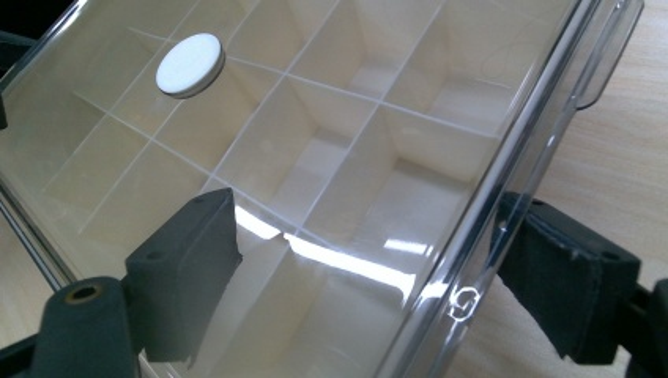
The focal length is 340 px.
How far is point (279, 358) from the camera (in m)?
0.164
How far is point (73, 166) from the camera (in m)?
0.215
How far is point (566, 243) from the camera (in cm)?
6.8
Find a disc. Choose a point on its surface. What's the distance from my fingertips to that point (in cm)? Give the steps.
Where the fingertips would meet: at (360, 208), depth ≈ 11.2 cm
Disc: at (189, 63), depth ≈ 15.3 cm
Forward = object depth - fingertip depth = 15.3 - 11.2 = 4.1 cm
Right of the fingertips ≈ -7.3 cm
Down from the fingertips ≈ -6.3 cm
Straight-line distance = √(forward² + right² + down²) = √(4.1² + (-7.3)² + (-6.3)²) = 10.5 cm
